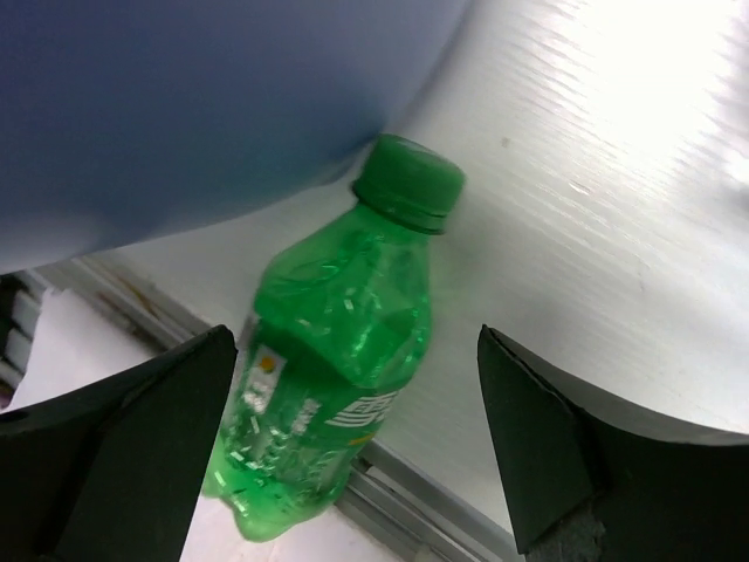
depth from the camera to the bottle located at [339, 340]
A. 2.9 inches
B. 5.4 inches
B
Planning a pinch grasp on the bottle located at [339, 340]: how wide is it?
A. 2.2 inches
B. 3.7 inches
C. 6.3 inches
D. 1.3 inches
A
